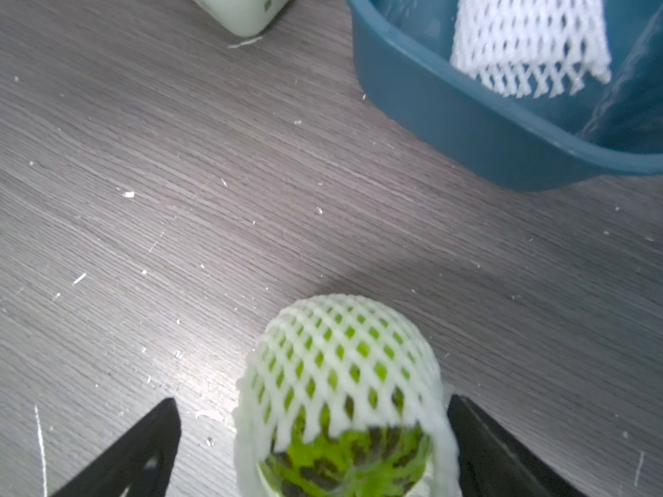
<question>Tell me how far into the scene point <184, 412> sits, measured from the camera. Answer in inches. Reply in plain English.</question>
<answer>Point <184, 412> lies at roughly 6.1 in from the camera.</answer>
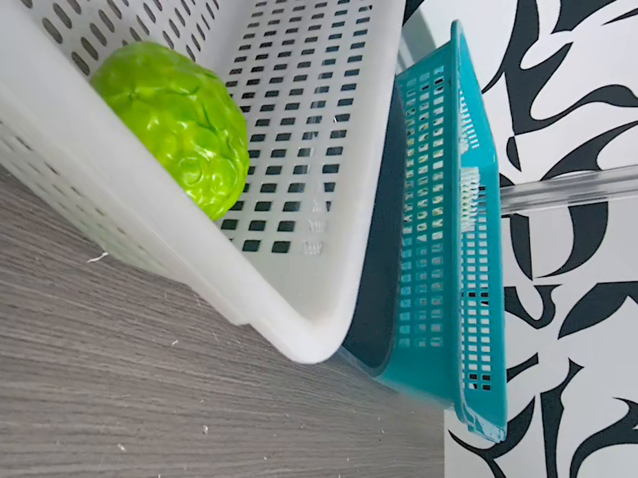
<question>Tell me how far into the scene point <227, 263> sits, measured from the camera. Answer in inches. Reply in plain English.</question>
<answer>Point <227, 263> lies at roughly 4.5 in from the camera.</answer>
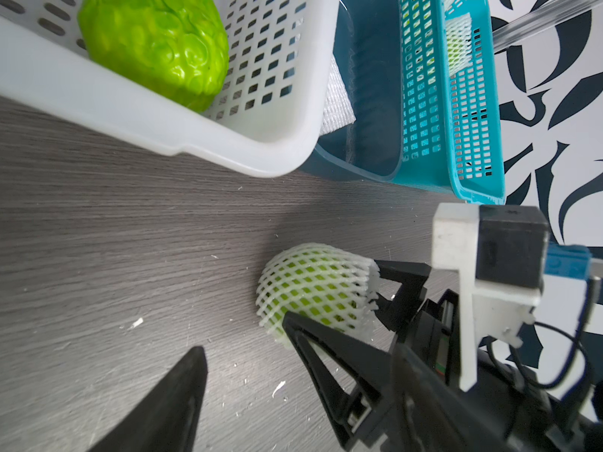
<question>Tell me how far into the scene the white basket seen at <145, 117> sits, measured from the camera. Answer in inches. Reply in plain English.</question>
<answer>The white basket seen at <145, 117> lies at roughly 2.9 in from the camera.</answer>
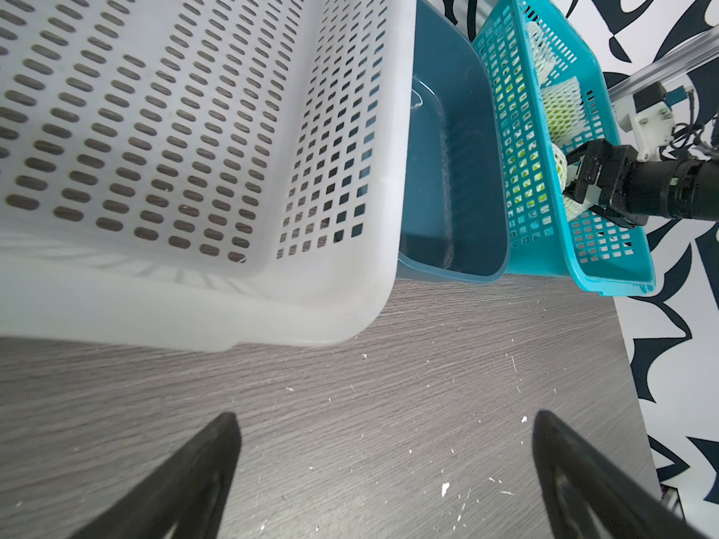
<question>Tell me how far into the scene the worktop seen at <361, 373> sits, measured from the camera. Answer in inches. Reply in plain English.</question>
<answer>The worktop seen at <361, 373> lies at roughly 9.3 in from the camera.</answer>
